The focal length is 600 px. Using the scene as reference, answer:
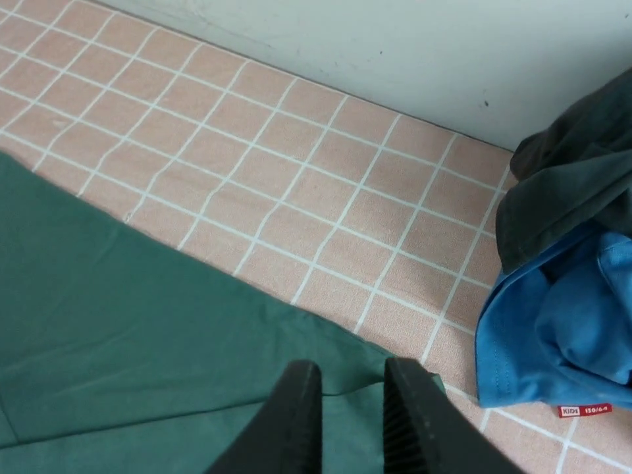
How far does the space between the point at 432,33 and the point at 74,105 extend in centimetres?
31.0

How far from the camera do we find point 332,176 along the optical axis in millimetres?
468

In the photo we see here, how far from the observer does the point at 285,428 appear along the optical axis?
8.7 cm

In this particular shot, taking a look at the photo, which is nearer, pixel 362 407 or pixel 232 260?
pixel 362 407

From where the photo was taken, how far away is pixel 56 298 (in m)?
0.430

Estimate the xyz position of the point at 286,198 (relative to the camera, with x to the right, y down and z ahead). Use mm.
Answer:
(-23, -30, 460)

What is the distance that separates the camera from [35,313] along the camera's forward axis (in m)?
0.425

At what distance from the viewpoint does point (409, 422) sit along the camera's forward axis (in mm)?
88

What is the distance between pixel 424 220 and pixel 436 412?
359 millimetres

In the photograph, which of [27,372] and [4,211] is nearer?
[27,372]

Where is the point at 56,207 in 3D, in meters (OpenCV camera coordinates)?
(-0.200, -0.023, 0.470)

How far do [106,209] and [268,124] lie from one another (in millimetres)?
145

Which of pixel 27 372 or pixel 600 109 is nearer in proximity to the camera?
pixel 600 109

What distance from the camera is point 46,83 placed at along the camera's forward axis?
0.543 meters

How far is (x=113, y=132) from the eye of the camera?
0.506 m

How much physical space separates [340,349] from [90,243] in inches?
8.04

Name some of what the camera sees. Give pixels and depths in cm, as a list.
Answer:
- blue garment [610,315]: 29.4 cm

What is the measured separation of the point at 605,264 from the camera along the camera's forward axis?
29.8 centimetres
